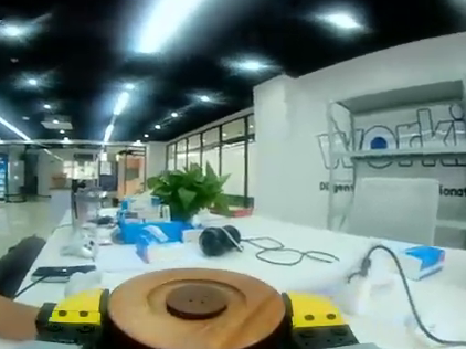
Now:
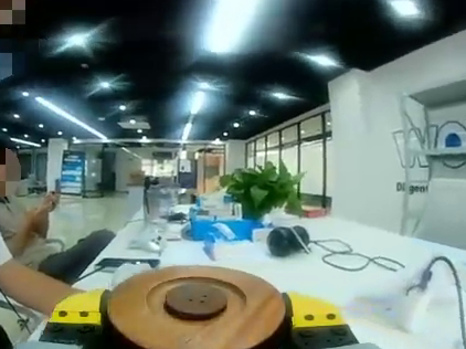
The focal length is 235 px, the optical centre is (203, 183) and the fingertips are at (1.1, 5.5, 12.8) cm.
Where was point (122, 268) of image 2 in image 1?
[76, 277]
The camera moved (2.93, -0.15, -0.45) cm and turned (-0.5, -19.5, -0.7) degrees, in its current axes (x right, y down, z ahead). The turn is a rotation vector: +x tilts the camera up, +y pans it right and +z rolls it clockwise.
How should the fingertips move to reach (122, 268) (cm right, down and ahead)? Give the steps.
Match in image 1: (76, 277)
Lens distortion: too large to triangulate
Estimated depth ~ 22.8 cm
Right of the camera ~ -8.8 cm
Down from the camera ~ 9.2 cm
Offset = (right, down, depth) - fingertips = (-8.8, 9.2, 22.8) - (1.1, 5.5, 12.8) = (-9.9, 3.7, 10.0) cm
Would the fingertips close on that exact spot? no
